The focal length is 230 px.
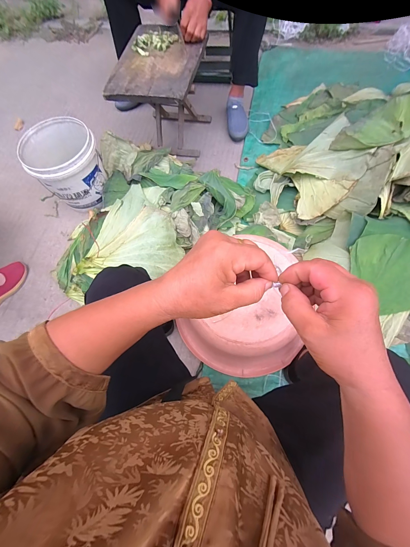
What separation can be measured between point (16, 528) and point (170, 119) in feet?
4.59

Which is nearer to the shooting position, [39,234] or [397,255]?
[397,255]

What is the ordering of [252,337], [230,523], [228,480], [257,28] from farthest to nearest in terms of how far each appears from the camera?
[257,28]
[252,337]
[228,480]
[230,523]

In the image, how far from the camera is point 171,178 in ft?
3.04

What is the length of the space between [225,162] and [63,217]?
0.77 m

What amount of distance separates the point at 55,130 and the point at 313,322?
3.750 feet

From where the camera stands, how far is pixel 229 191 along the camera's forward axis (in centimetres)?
96.4

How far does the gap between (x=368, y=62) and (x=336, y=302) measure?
1836 mm

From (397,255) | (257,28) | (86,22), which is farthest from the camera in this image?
(86,22)

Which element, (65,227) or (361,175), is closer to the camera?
(361,175)

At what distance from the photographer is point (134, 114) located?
1.25 metres

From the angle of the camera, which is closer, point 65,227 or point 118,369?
point 118,369

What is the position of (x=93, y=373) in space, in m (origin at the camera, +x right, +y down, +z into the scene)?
(-0.113, 0.101, 0.236)

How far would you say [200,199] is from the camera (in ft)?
2.88

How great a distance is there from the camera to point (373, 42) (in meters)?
1.36

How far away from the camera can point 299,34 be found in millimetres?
1404

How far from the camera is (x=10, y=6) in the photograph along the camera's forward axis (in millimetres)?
1619

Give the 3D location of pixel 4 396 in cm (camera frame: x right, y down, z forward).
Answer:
(-17.2, 10.5, 20.0)

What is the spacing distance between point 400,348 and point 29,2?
9.297ft

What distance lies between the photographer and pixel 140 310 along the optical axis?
0.677 ft

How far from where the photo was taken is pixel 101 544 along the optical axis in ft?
0.45

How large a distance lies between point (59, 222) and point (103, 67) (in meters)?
1.14

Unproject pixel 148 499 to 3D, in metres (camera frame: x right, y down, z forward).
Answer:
(-0.039, 0.156, 0.162)
